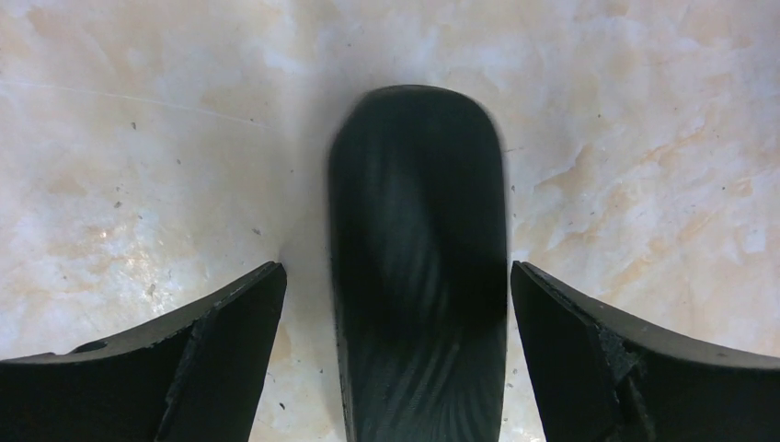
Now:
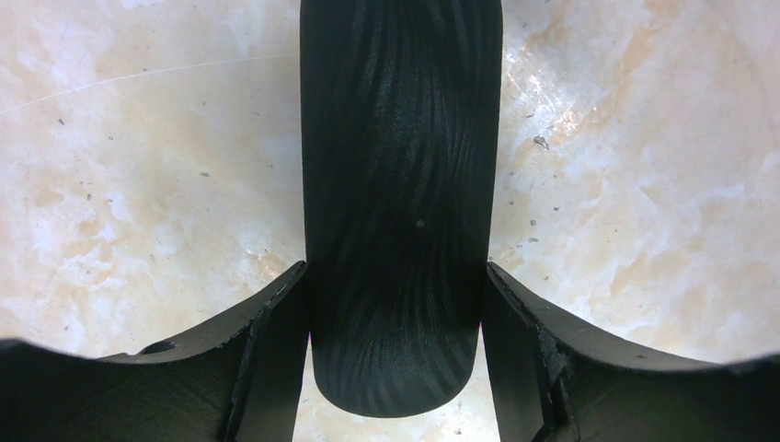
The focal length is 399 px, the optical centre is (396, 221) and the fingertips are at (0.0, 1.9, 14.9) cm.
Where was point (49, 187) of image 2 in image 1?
[75, 178]
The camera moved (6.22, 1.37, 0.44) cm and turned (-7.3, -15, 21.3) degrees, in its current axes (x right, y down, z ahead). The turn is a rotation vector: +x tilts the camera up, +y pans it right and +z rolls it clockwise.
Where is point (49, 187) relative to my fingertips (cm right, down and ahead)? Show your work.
Match in image 1: (75, 178)
Lens distortion: small
Without the rotation = (75, 178) rotated by (7.3, 15, -21.3) degrees = (214, 223)
Parallax in x = 214 - 49 = 165 px
Pixels from centre = 214 - 396 = -182 px
Depth = (focal length * move right - pixels from centre * move ahead) / parallax = (399 * 6.22 - (-182) * 0.44) / 165 = (2481.78 - (-80.08)) / 165 = 2561.86 / 165 = 15.5 cm
Right of the camera: about -13.7 cm
Down from the camera: about -1.3 cm
Offset = (right, down, depth) - fingertips = (-13.7, -1.3, 15.5) - (0.0, 1.9, 14.9) = (-13.7, -3.2, 0.6) cm
Between the fingers? no
